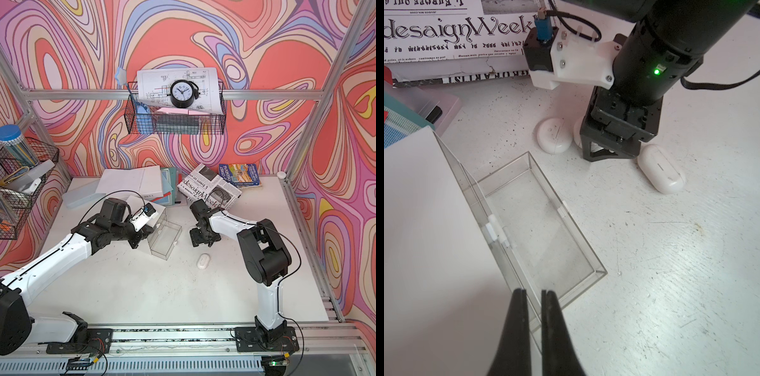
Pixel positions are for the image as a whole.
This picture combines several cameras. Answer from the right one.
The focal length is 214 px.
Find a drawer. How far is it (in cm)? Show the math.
Location: (537, 226)
Edges: (498, 170), (576, 298)
Apparent size = sqrt((576 - 498)**2 + (298 - 170)**2) = 150 px
Real size ~ 17.8 cm
Distance = focal length * real size / apparent size = 214 * 17.8 / 150 = 25.4 cm
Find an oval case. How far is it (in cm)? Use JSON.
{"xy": [660, 168], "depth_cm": 27.0}
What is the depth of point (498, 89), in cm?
34.1
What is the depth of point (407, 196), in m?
0.13
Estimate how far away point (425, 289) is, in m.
0.11
